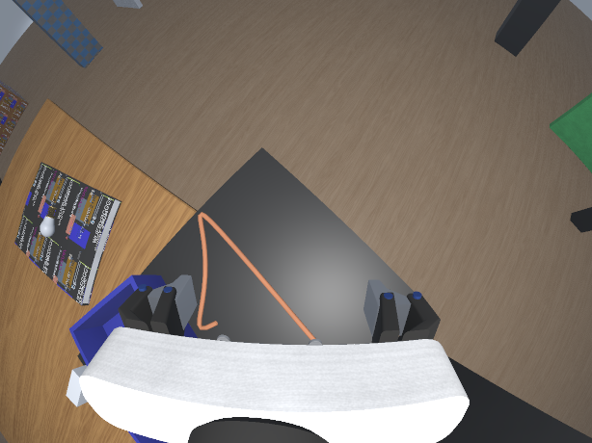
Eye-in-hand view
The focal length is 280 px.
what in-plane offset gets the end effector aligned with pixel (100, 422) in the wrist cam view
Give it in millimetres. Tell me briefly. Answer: The move is 302 millimetres left and 309 millimetres down.
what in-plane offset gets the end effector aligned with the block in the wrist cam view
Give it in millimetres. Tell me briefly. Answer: The move is 303 millimetres left and 220 millimetres down.
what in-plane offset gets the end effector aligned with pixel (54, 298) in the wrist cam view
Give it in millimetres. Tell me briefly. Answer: The move is 388 millimetres left and 140 millimetres down.
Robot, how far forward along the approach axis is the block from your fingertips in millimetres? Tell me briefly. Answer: 30 millimetres more.
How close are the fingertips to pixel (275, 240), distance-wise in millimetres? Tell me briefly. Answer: My estimate: 172 millimetres.
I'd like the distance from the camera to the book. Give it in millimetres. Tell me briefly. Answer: Roughly 320 millimetres.
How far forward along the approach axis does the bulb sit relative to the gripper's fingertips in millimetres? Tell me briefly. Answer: Around 159 millimetres forward.
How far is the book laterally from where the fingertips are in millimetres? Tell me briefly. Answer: Maybe 324 millimetres left.
